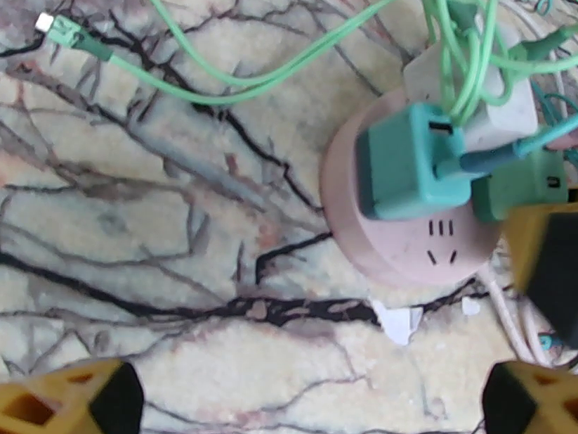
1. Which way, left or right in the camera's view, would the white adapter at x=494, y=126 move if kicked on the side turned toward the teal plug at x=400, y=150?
Right.
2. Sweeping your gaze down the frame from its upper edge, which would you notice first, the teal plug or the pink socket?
The teal plug.
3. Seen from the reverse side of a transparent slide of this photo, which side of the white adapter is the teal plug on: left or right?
Right.
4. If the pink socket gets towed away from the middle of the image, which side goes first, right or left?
Right.
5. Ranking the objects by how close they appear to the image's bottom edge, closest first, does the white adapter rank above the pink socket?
No.
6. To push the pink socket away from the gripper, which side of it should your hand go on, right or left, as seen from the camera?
Left.
